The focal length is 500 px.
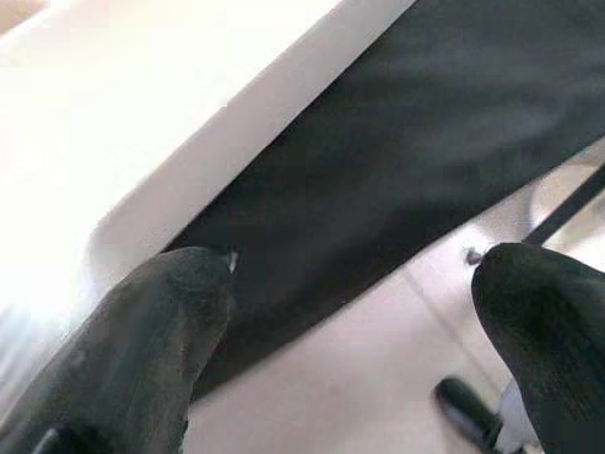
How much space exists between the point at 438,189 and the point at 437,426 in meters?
0.710

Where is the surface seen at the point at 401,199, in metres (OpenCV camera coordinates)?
(0.039, -0.011, 0.197)

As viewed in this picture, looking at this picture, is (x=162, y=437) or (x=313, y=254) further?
(x=313, y=254)

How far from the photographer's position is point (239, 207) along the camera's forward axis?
18.6 cm

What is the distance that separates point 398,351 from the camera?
840mm

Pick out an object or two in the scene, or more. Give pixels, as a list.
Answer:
- white table (97, 134)

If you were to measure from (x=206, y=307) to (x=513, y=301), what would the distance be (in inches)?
2.08

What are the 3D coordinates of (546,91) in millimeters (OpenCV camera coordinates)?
(107, -59, 218)

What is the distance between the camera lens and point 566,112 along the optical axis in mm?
213

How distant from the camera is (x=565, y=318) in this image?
0.070m

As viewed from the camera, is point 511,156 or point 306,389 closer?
point 511,156

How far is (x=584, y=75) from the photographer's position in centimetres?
22.0

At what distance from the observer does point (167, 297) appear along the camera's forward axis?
75mm

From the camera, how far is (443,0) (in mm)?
236

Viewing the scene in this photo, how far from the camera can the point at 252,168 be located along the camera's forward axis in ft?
0.633

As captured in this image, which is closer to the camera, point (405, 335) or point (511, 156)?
point (511, 156)

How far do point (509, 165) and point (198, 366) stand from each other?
0.551 ft

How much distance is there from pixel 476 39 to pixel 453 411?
2.357 feet
